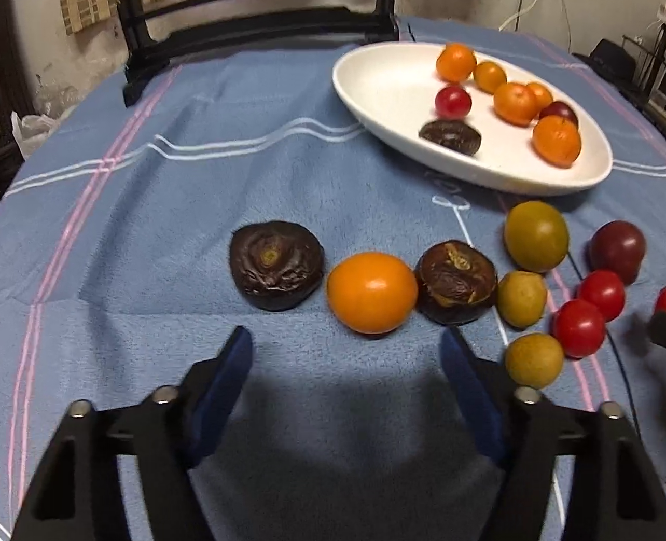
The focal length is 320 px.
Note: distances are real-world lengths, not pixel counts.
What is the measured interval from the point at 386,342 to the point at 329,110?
19.4cm

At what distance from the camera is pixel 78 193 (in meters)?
0.200

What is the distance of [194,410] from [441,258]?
0.117 m

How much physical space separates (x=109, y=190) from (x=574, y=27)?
1544mm

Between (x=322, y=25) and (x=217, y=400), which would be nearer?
(x=217, y=400)

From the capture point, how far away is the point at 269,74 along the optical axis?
0.301m

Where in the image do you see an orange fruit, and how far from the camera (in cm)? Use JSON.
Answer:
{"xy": [372, 292], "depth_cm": 12.2}

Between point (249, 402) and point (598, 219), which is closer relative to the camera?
point (249, 402)

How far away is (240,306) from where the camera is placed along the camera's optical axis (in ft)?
0.489

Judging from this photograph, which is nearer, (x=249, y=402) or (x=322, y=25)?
(x=249, y=402)

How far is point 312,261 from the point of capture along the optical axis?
0.142 m

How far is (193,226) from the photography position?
17.7 centimetres

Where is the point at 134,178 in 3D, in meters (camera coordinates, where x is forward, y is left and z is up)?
(0.190, 0.144, 0.064)

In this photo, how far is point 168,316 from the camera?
144 mm

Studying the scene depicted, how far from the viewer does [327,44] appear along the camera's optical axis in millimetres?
363

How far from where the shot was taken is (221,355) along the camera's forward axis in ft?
0.306

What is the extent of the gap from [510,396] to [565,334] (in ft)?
0.253

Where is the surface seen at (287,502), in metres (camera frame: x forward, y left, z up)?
(0.099, 0.019, -0.090)
